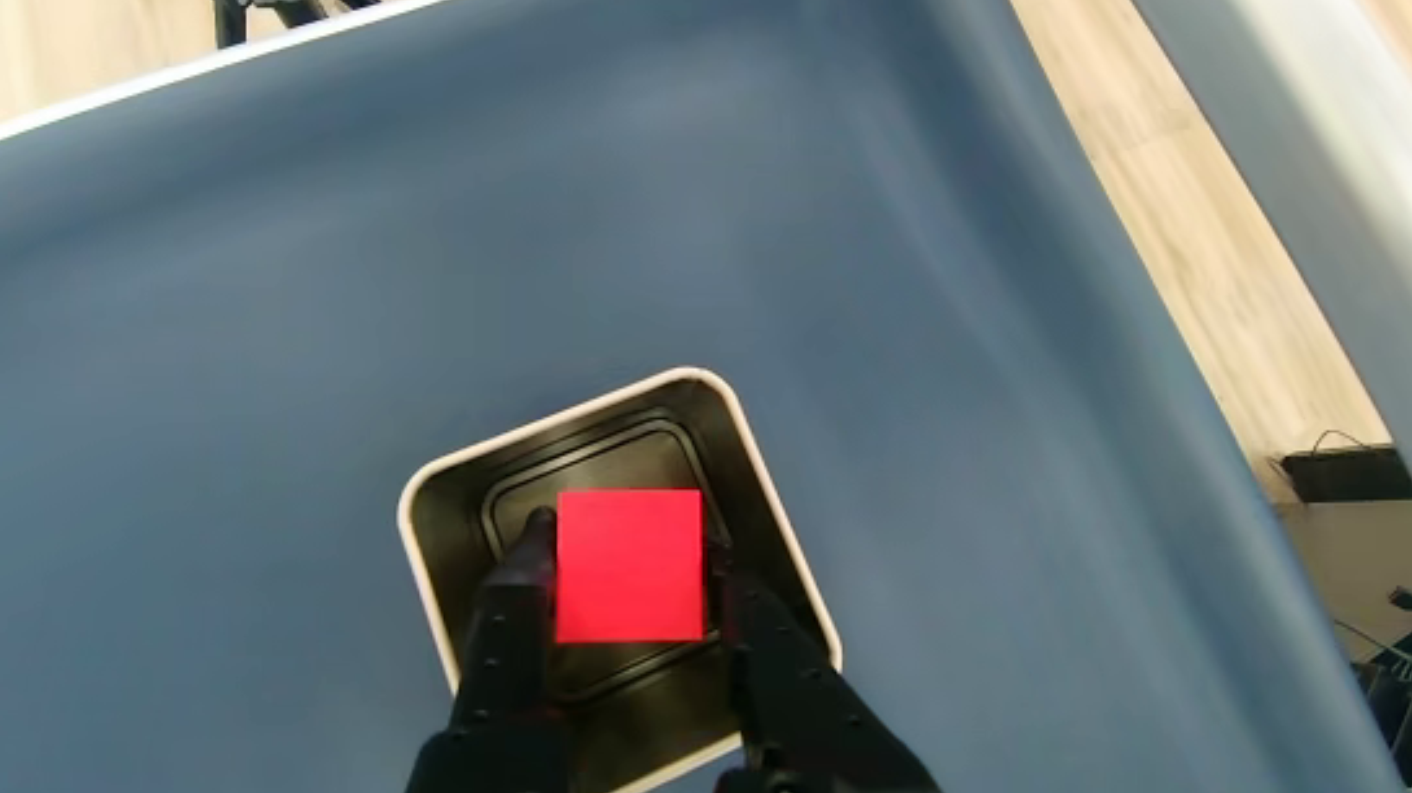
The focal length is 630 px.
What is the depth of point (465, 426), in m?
0.201
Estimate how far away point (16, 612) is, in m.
0.182
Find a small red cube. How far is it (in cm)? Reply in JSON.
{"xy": [628, 542], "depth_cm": 14.8}
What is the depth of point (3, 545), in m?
0.183
